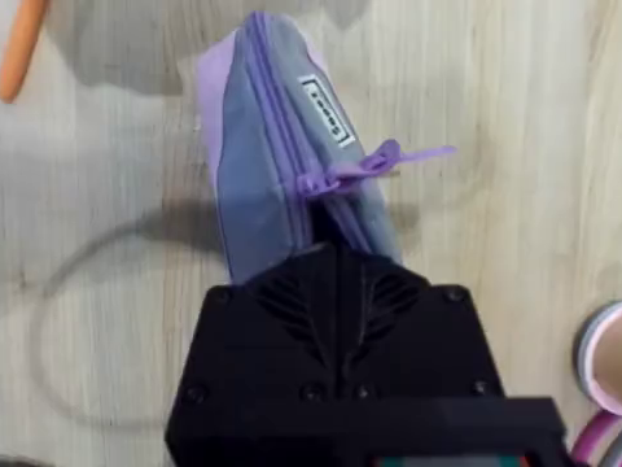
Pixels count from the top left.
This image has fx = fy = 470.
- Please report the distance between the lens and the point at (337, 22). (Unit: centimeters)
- 28 cm
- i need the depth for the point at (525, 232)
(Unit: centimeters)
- 31 cm
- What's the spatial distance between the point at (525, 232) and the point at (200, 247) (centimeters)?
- 21 cm
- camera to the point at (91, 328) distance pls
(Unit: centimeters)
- 28 cm
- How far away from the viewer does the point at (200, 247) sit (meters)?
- 0.28 m
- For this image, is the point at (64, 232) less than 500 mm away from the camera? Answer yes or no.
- Yes
